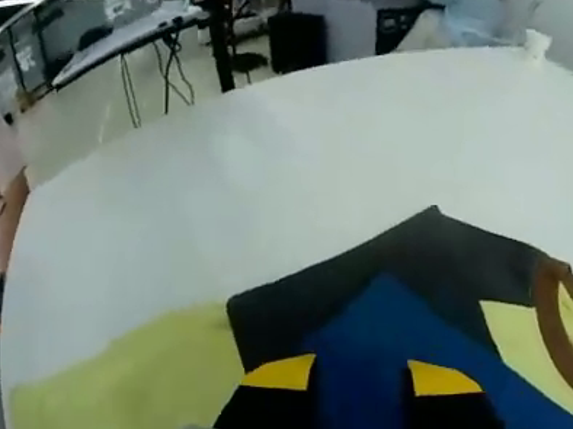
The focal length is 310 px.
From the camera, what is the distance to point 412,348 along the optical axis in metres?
0.138

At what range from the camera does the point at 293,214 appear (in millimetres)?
231

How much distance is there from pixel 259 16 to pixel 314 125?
162.48 inches

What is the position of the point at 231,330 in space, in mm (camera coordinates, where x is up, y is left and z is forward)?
(-63, 32, 160)

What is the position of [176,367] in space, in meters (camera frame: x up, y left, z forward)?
(-0.087, 0.069, 0.158)

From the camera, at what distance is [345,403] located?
0.412 ft

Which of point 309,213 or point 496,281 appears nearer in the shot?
point 496,281

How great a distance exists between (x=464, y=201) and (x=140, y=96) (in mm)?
3204

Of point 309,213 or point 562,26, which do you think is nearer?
point 309,213

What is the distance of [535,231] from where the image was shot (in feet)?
0.586

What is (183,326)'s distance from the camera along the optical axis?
17.6cm

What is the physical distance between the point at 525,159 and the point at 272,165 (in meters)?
0.256

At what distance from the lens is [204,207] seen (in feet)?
0.829

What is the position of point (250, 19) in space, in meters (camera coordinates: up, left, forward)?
(2.518, 0.601, 3.443)

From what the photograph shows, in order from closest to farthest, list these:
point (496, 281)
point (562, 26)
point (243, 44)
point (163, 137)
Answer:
point (496, 281) → point (163, 137) → point (562, 26) → point (243, 44)

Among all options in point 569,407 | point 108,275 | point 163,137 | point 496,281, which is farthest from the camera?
point 163,137

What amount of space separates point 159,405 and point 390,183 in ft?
0.758

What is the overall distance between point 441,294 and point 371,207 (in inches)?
3.47

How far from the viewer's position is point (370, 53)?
1.751 m

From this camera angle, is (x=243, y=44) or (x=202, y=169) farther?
(x=243, y=44)

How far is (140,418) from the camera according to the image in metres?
0.136

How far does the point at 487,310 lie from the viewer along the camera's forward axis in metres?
0.144

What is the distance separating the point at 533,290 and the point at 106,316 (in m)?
0.293
